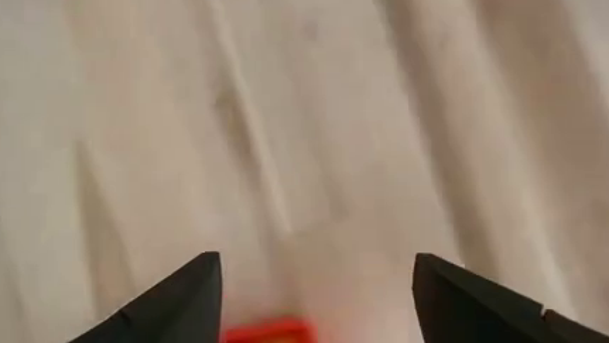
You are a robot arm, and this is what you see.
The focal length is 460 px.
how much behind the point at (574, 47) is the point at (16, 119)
4.8 centimetres
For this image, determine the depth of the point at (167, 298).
7.8 centimetres
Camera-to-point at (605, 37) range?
23.4 centimetres
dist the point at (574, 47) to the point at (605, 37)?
1.4 centimetres
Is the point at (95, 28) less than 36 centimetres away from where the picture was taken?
Yes
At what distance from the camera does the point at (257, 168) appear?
25.7 centimetres
